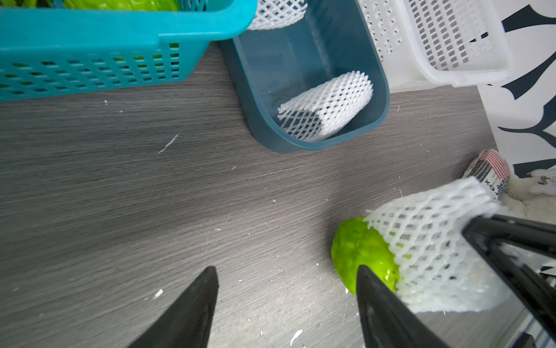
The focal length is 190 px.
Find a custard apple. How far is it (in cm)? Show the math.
Pixel: (360, 255)
Edge pixels: (336, 272), (388, 247)
Apparent size = √((388 − 336)² + (272 − 247)²) = 58 px
Actual size ≈ 5.4 cm
Distance = focal length × actual size ÷ apparent size = 190 × 5.4 ÷ 58 = 17.7 cm
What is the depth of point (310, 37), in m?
0.263
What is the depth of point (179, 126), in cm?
18.2
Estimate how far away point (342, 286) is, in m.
0.223
